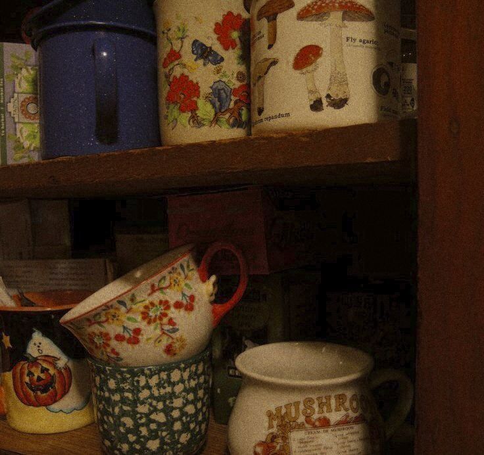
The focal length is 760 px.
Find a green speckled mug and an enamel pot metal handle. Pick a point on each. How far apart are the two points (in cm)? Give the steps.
Green speckled mug: pixel (153, 406), depth ≈ 58.1 cm
Enamel pot metal handle: pixel (106, 90), depth ≈ 58.9 cm
Offset in the image plane ≈ 24.6 cm
Depth offset = 58.9 − 58.1 = 0.8 cm
Straight-line distance = √(offset in the image plane² + depth offset²) = √(24.6² + 0.8²) = 24.6 cm
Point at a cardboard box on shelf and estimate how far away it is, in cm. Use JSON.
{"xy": [250, 227], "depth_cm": 62.5}
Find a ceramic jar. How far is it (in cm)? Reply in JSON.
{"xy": [311, 402], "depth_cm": 51.5}
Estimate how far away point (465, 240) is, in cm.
42.0
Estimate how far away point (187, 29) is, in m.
0.573
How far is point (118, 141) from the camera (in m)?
0.595
